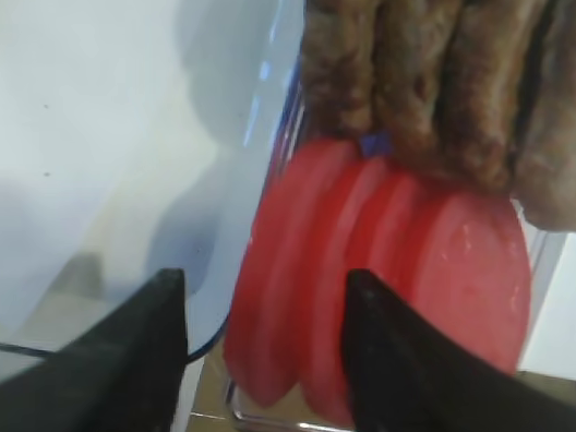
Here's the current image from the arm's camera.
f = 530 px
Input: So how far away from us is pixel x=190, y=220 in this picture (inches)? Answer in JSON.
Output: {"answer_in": 7.3}
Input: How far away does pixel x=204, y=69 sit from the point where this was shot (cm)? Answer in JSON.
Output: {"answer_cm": 17.6}
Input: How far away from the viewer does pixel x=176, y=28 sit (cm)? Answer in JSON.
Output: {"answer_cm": 17.2}
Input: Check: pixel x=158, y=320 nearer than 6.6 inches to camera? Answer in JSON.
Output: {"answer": true}
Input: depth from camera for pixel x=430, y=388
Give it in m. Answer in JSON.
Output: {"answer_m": 0.071}
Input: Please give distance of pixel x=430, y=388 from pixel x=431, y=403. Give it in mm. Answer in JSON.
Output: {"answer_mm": 4}
